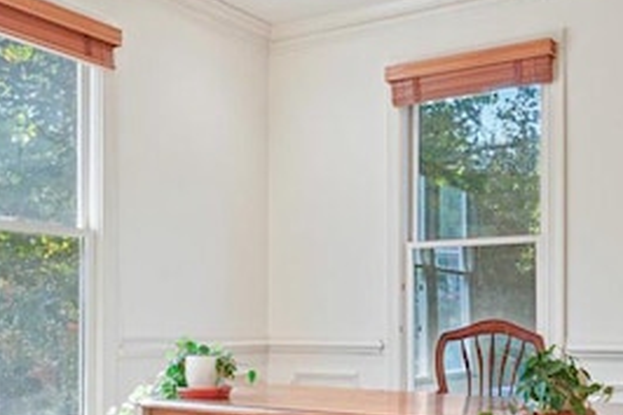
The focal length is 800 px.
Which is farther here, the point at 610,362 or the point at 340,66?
the point at 340,66

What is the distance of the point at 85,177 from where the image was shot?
3.84m

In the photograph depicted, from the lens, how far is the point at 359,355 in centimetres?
439

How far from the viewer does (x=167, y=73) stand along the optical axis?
14.0 feet

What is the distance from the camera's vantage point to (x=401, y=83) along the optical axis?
4370mm

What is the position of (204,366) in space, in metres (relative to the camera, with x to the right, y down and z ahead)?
(-0.35, 0.52, 2.61)

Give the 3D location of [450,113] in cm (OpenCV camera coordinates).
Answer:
(75, -49, 432)

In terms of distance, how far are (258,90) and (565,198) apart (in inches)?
75.9

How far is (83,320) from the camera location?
3.73m

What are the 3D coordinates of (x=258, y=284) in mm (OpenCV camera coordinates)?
(-303, 462, 4716)

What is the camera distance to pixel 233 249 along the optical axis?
454cm

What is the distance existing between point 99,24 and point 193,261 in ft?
4.03

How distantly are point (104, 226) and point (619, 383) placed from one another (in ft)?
8.22

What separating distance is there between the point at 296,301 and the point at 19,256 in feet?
5.48

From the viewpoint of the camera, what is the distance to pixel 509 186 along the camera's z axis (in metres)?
4.07

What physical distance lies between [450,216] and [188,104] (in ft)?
4.93

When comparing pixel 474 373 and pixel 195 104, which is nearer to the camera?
pixel 474 373

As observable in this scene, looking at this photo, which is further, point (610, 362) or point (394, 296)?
point (394, 296)

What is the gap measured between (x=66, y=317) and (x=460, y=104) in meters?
2.24

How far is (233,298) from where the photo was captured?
4507 millimetres

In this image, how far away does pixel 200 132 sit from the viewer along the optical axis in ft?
14.5
